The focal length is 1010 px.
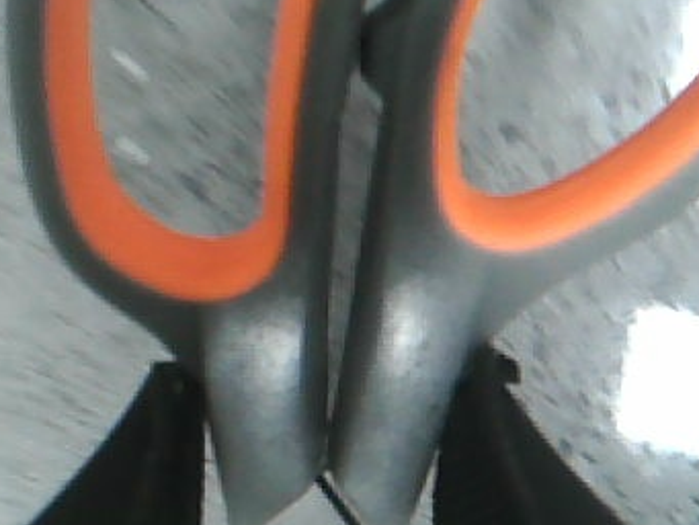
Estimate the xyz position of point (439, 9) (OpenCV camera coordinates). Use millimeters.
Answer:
(9, -24, 93)

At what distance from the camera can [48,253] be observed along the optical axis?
7.90 inches

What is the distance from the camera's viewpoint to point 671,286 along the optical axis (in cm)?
18.3

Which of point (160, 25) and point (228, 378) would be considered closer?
point (228, 378)

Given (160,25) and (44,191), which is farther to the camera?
(160,25)

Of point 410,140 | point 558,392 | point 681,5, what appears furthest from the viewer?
point 558,392

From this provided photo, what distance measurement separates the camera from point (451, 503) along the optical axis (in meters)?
0.11

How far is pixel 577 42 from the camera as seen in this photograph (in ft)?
0.57

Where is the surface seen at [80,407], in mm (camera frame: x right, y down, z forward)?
(-54, 29, 208)

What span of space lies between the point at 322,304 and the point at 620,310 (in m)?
0.09

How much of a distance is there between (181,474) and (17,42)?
0.10 meters

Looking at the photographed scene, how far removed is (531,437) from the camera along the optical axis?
99mm

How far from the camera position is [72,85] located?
0.347 feet

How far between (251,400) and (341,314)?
2.1 centimetres

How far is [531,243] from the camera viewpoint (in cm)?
10.7

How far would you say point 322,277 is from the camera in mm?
111

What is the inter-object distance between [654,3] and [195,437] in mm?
115

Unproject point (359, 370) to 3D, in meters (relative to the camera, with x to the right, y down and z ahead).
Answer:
(0.001, 0.012, 0.114)

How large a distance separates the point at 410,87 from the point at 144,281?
3.6 cm

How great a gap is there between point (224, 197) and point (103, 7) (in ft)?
0.14

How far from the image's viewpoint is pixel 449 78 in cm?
9.8

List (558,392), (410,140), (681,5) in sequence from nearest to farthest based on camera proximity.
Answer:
(410,140) < (681,5) < (558,392)

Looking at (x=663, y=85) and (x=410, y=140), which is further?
(x=663, y=85)
